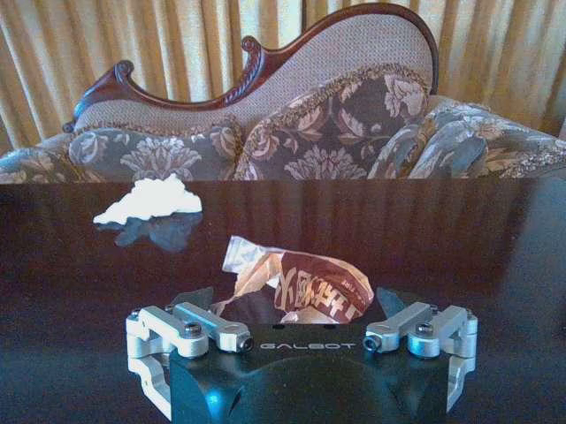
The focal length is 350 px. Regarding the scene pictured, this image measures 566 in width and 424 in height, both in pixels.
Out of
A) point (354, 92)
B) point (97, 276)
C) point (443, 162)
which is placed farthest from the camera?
point (354, 92)

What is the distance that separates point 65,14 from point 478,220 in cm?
234.3

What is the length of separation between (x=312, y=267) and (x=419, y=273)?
0.386 ft

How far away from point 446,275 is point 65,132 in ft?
5.90

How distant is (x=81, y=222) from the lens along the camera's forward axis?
383 mm

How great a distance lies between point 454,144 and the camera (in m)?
0.82

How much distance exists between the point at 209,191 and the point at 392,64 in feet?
3.65

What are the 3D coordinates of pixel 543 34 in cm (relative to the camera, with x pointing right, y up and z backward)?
(147.5, 99.8, -192.0)

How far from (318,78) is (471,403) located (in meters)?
1.42

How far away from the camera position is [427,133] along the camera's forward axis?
1.15m

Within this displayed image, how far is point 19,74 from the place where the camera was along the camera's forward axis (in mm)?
2028

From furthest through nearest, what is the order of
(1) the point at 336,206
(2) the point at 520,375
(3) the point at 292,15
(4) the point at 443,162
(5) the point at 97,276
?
(3) the point at 292,15 > (4) the point at 443,162 > (1) the point at 336,206 > (5) the point at 97,276 > (2) the point at 520,375

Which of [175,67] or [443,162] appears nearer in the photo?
[443,162]

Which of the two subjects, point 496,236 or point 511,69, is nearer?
point 496,236

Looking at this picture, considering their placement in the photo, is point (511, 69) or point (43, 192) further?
point (511, 69)

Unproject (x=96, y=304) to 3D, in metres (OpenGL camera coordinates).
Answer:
(-0.143, -0.071, -0.269)

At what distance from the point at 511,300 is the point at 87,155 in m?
1.48

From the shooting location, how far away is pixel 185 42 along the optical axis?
1953 millimetres

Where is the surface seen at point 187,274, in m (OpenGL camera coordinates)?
(-0.079, -0.052, -0.298)

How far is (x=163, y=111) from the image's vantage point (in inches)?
61.64

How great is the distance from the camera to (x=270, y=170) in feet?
4.43

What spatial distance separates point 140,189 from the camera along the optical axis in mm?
399

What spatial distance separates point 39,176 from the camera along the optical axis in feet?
4.12
